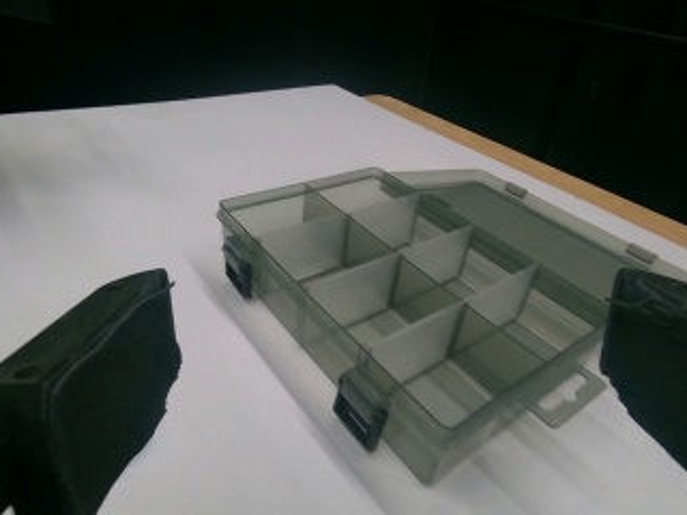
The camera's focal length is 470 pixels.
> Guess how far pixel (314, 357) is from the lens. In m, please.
0.241
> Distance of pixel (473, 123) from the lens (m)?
1.530
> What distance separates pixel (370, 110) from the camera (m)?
0.616
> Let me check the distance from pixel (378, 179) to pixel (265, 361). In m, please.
0.175
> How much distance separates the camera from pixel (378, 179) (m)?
0.357
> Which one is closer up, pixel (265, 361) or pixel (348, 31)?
pixel (265, 361)
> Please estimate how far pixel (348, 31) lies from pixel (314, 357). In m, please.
1.082
